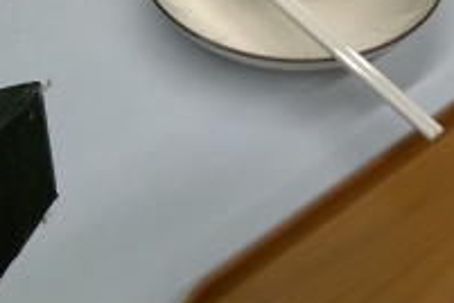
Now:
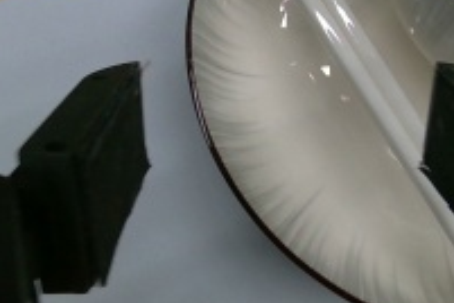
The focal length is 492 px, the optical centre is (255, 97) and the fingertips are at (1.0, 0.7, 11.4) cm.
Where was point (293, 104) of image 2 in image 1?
[211, 1]
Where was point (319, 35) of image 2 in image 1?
out of view
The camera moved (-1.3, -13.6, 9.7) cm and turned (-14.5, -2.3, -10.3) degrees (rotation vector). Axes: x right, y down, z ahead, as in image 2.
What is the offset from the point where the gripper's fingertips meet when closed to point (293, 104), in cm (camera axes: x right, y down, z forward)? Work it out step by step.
In image 1: (211, 1)
Lens distortion: small
With the camera's turn undone = (211, 1) rotated by (14.5, 2.3, 10.3) degrees = (259, -142)
Shift in y = -142 - 104 = -246 px
Pixels from centre = -142 - 97 = -239 px
Depth = (focal length * move down - pixels from centre * move ahead) / shift = (492 * (-13.6) - (-239) * 9.7) / (-246) = (-6691.2 - (-2318.3)) / (-246) = -4372.9 / (-246) = 17.8 cm
Right of the camera = (x - centre x) * depth / focal length = (293 - 255) * 17.8 / 492 = 1.4 cm
Down from the camera = (y - centre y) * depth / focal length = (104 - 97) * 17.8 / 492 = 0.3 cm
Offset = (right, down, depth) - fingertips = (1.4, 0.3, 17.8) - (1.0, 0.7, 11.4) = (0.4, -0.4, 6.4) cm
Between the fingers? no
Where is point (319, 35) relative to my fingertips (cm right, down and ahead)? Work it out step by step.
In image 1: out of view, so can't triangulate
Depth by eye ≈ 18.0 cm
Right of the camera = (x - centre x) * depth / focal length = (319 - 255) * 18.0 / 492 = 2.3 cm
Down from the camera = (y - centre y) * depth / focal length = (35 - 97) * 18.0 / 492 = -2.3 cm
Offset = (right, down, depth) - fingertips = (2.3, -2.3, 18.0) - (1.0, 0.7, 11.4) = (1.3, -3.0, 6.6) cm
Between the fingers? no
